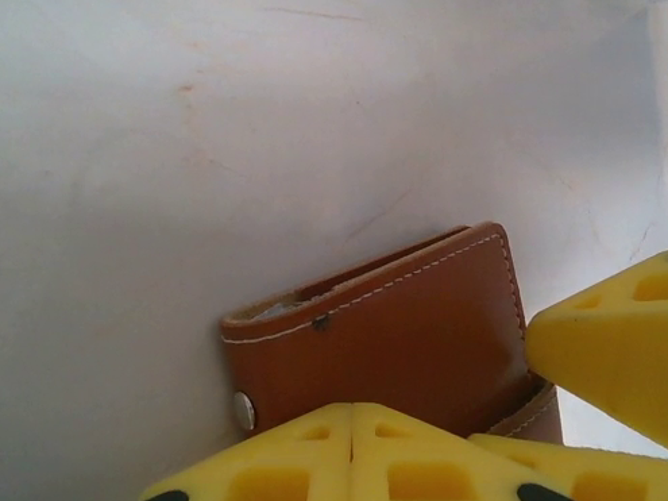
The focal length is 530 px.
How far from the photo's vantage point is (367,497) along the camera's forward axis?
62mm

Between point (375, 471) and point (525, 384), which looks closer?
point (375, 471)

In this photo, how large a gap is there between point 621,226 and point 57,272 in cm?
22.0

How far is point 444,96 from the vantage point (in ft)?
0.46

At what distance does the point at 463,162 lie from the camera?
14.6 centimetres

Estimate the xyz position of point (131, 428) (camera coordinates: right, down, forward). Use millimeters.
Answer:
(-31, 27, 83)

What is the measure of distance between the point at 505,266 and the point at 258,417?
0.07 m

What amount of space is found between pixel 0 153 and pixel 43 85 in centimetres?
1.2

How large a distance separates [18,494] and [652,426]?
120mm

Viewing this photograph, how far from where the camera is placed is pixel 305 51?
109mm

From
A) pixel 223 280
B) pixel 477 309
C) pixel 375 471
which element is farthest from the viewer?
pixel 477 309

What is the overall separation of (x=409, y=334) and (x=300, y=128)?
0.153ft

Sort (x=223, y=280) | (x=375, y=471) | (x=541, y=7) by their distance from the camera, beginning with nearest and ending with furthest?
1. (x=375, y=471)
2. (x=223, y=280)
3. (x=541, y=7)

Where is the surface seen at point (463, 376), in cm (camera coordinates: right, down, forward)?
(2.8, 2.7, 11.5)

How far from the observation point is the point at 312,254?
4.27 inches

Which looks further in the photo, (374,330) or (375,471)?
(374,330)

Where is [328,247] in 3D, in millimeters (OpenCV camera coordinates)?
(-1, -1, 111)

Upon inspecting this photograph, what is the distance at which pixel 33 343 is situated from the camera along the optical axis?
0.07 m

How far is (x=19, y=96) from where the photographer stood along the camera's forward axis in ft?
0.24

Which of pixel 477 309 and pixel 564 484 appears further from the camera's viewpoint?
pixel 477 309

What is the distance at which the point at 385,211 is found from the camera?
0.406 feet

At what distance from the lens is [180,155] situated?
0.09 metres

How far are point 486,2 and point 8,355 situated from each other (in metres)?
0.15
